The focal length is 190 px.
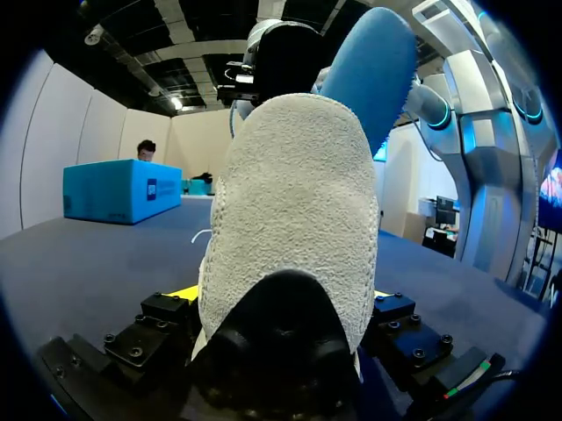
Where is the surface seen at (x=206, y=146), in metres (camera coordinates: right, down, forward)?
(-0.988, -0.940, 2.274)

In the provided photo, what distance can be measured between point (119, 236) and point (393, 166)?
316.4cm

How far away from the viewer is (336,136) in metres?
0.07

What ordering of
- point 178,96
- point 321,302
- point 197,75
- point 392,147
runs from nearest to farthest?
point 321,302, point 392,147, point 197,75, point 178,96

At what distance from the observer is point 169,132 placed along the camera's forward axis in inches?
90.46

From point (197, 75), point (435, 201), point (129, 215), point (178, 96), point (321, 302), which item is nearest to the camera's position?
point (321, 302)

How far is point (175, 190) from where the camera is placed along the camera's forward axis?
579mm

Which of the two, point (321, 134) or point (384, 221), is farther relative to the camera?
point (384, 221)

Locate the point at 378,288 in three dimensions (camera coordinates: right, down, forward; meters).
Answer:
(0.107, 0.080, 0.169)

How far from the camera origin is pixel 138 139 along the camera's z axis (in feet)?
6.15

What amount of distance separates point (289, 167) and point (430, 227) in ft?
9.31

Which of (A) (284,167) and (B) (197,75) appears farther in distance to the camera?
(B) (197,75)

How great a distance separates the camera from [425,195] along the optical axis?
7.465ft

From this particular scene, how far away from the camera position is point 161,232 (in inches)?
11.55

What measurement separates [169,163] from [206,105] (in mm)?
2852

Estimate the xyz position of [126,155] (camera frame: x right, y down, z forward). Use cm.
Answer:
(-205.1, -79.9, 177.7)

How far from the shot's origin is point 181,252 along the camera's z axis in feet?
0.75

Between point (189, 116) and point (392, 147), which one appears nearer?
point (189, 116)

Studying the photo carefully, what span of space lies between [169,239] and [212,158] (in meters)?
2.29

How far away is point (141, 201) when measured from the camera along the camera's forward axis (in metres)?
0.34

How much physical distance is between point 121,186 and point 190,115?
2621mm

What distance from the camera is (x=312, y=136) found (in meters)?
0.07

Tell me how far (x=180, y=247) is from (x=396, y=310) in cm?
26.6
